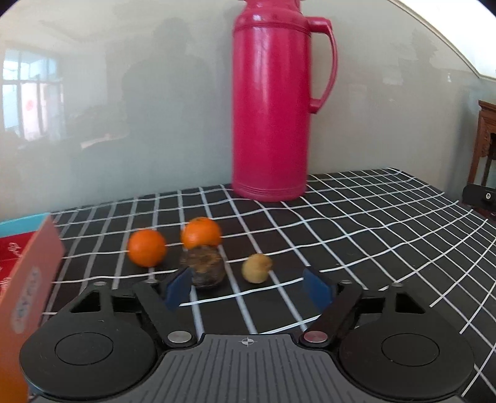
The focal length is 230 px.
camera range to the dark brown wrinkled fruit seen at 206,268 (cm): 19.4
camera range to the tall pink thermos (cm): 30.4
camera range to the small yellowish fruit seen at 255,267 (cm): 19.7
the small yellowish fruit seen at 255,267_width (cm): 2.5
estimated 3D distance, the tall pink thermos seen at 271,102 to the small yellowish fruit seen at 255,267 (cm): 23.5
